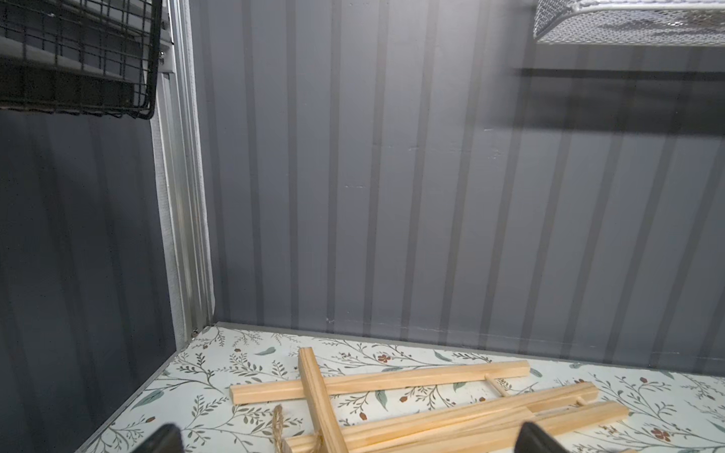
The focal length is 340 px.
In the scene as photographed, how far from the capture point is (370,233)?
1.557ft

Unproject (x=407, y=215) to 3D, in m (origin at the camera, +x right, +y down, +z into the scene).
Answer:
(0.060, -0.013, 0.464)

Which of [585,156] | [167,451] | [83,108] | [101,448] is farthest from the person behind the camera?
[585,156]

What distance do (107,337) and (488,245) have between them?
481 millimetres

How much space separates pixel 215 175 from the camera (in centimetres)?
47.8

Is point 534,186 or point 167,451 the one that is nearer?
point 167,451

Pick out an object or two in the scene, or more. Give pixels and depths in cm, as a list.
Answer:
- pale easel (413,432): 30.1 cm

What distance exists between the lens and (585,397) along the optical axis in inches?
14.60

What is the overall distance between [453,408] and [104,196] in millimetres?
425

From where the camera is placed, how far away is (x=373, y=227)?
473 millimetres

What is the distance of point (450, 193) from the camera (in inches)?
17.78

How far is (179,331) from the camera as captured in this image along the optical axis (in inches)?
19.25

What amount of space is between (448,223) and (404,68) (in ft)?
0.62

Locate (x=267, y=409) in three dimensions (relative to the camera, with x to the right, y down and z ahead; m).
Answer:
(-0.098, 0.178, 0.335)

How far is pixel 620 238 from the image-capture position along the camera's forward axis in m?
0.44

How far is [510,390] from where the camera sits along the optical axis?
387mm

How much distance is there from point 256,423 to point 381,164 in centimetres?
31.7
